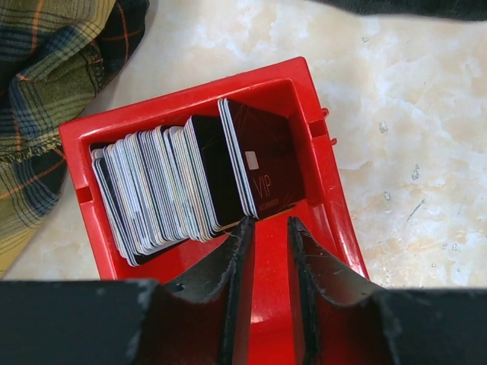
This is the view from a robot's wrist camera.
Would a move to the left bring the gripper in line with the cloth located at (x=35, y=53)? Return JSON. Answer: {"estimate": true}
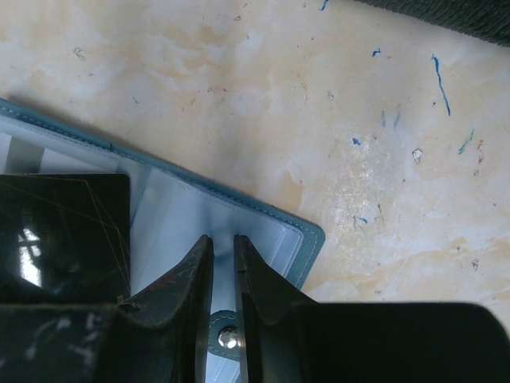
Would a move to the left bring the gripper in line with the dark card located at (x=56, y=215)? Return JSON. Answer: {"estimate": true}
